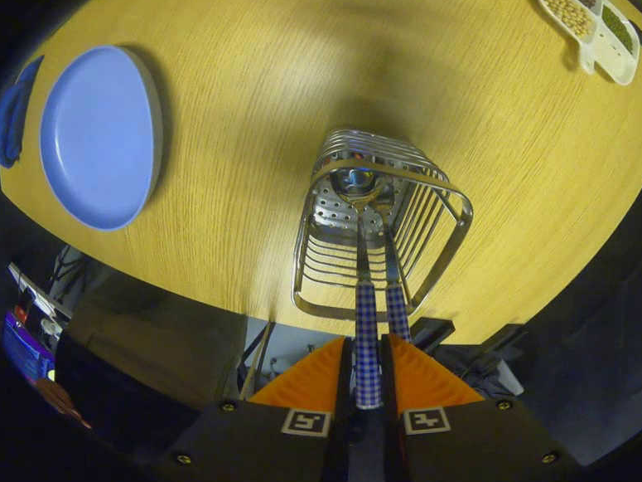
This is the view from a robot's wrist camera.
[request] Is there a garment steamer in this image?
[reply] no
